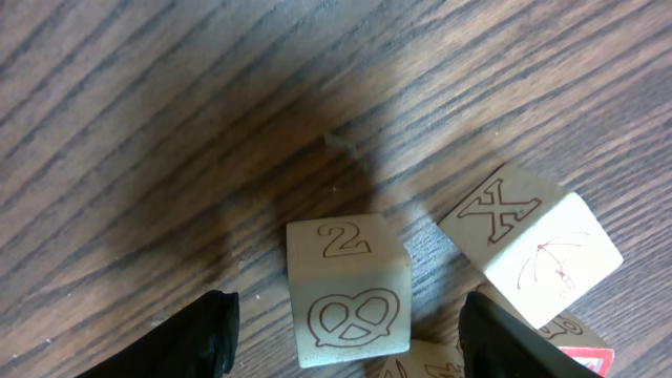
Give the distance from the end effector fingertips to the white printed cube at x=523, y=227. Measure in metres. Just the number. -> 0.055
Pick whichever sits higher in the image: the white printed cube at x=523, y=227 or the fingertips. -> the white printed cube at x=523, y=227
